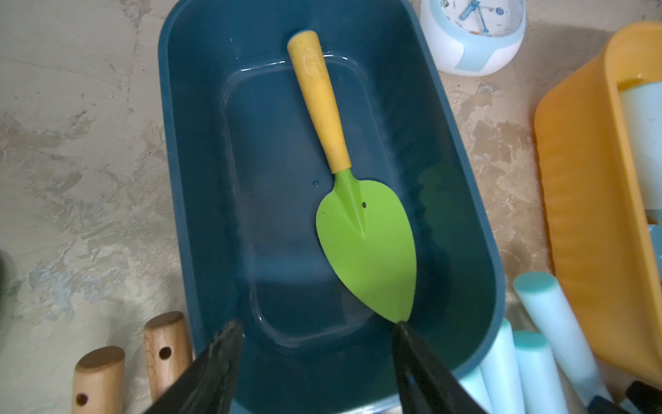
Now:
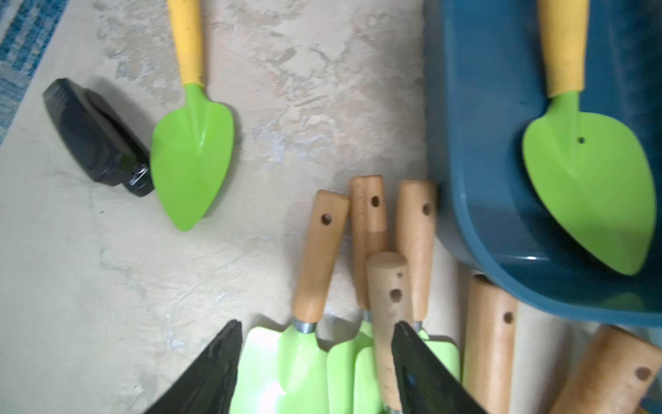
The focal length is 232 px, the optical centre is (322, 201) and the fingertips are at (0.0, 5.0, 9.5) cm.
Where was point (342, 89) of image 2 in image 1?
[136, 212]
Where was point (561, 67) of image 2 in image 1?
[329, 152]
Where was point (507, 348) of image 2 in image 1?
out of view
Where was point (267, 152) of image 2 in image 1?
[49, 299]
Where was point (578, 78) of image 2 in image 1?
[343, 159]
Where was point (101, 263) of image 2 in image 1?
out of view
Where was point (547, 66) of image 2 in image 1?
[324, 150]
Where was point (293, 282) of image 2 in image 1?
out of view
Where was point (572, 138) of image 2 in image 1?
[356, 205]
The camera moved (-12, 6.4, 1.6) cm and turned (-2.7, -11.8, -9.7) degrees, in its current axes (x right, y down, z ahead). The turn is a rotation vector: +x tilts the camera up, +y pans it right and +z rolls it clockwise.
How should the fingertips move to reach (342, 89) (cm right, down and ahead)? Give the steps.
Same point in image 1: (136, 212)
Lens distortion: small
Without the rotation = (136, 212) rotated by (2.7, 11.8, 9.7) degrees = (205, 176)
Parallax in x = 205 − 342 = -137 px
Pixels from centre = 205 − 322 = -117 px
Depth = (focal length × move right − pixels from centre × move ahead) ÷ parallax = (232 × (-12) − (-117) × 1.6) ÷ (-137) = (-2784 − (-187.2)) ÷ (-137) = -2596.8 ÷ (-137) = 19.0 cm
Right of the camera ≈ 1.7 cm
Down from the camera ≈ -8.5 cm
From the fingertips = (right, down, depth) − fingertips = (1.7, -8.5, 19.0) − (0.0, 5.0, 9.5) = (1.7, -13.5, 9.5) cm
Between the fingers? no
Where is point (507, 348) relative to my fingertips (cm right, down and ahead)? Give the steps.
Same point in image 1: out of view, so can't triangulate
Depth by eye ≈ 13.1 cm
Right of the camera ≈ 10.5 cm
Down from the camera ≈ 7.8 cm
From the fingertips = (right, down, depth) − fingertips = (10.5, 7.8, 13.1) − (0.0, 5.0, 9.5) = (10.5, 2.8, 3.6) cm
Between the fingers? no
